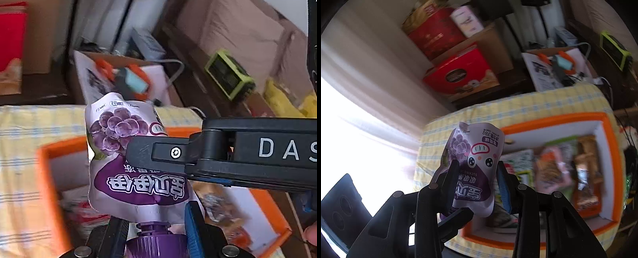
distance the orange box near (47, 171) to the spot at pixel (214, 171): 14.6cm
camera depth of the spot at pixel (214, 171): 7.7cm
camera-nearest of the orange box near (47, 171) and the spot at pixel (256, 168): The spot at pixel (256, 168)
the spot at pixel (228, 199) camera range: 30.4cm
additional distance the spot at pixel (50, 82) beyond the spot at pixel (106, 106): 47.1cm
